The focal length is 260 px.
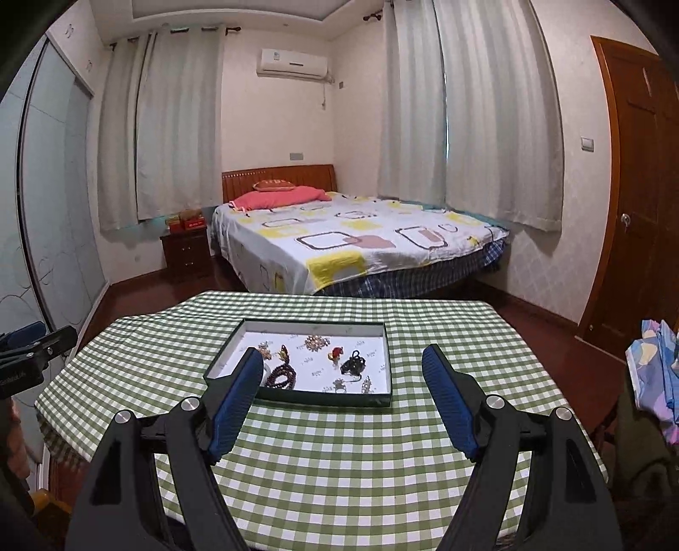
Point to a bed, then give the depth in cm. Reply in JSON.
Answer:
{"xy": [361, 237], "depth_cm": 110.9}

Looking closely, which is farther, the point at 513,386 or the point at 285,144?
the point at 285,144

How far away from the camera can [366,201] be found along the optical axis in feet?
7.509

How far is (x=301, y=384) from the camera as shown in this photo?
43.7 cm

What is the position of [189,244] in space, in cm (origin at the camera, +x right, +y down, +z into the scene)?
(-138.2, -35.4, 204.9)

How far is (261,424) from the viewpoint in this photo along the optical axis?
13.81 inches

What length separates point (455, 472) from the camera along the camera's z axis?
258mm

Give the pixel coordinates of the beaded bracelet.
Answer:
(281, 377)

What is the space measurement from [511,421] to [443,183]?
6.830 ft

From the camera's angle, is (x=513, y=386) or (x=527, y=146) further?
(x=527, y=146)

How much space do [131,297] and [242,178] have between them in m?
1.645

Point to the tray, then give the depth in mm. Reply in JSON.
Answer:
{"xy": [322, 399], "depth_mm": 383}

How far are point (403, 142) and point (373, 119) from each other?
2.132 ft

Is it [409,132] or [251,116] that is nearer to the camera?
[409,132]

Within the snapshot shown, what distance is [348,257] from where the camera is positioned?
877 mm

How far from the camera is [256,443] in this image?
317 mm

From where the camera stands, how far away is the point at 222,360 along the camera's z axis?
46.6 centimetres

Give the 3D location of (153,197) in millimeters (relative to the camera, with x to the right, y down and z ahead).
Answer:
(-1779, -815, 1871)

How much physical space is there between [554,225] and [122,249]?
141.86 inches

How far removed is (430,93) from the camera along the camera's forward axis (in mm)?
1549
